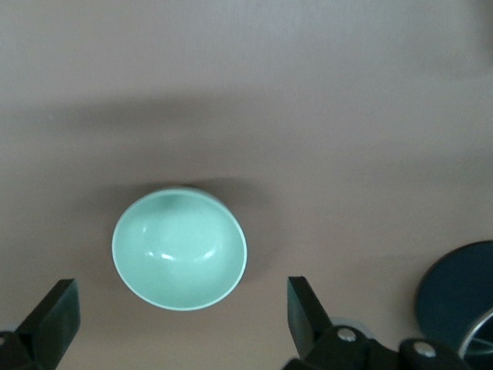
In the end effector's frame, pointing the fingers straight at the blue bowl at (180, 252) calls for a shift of 1.8 centimeters to the left and 8.1 centimeters down.
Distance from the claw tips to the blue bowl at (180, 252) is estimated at 24.6 centimeters.
